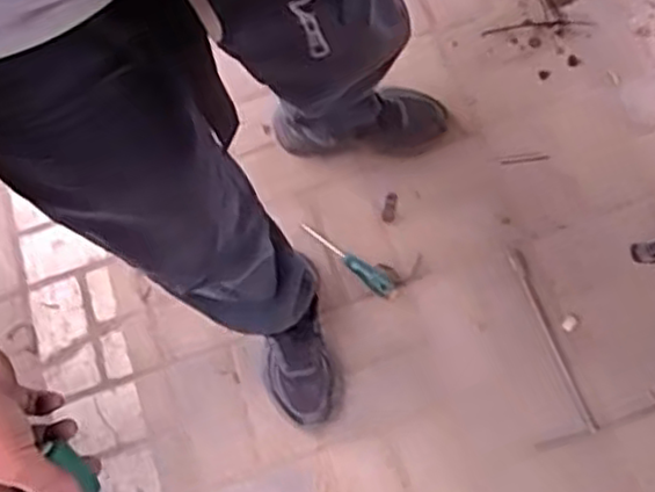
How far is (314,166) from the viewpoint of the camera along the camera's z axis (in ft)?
4.299

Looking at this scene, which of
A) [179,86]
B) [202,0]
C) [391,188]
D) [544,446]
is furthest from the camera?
[391,188]

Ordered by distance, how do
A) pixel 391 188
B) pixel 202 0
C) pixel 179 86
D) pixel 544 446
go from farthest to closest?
1. pixel 391 188
2. pixel 544 446
3. pixel 179 86
4. pixel 202 0

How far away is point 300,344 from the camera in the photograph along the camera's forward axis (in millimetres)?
1131

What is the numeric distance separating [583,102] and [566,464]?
1.840 ft

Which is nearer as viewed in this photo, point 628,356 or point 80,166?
point 80,166

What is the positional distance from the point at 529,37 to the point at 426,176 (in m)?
0.299

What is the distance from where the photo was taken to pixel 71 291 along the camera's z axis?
1.330 metres

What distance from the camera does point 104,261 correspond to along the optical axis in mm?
1331

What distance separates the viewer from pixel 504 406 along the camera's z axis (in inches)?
45.24

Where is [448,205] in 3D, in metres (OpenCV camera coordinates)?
(0.191, -0.063, 1.262)

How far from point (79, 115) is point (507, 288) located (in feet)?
2.601

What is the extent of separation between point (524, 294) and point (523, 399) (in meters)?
0.157

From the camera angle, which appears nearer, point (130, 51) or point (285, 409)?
point (130, 51)

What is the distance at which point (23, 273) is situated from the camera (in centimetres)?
134.5

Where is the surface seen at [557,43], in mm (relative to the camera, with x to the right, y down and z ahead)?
(378, -333, 1313)

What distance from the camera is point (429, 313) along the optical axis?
1211mm

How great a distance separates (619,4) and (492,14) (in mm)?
206

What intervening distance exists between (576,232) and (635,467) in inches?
13.65

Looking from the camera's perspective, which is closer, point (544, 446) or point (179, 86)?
point (179, 86)

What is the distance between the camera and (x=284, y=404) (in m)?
1.191

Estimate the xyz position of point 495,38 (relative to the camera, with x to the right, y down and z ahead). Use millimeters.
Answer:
(282, -348, 1339)

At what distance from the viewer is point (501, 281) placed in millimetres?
1212
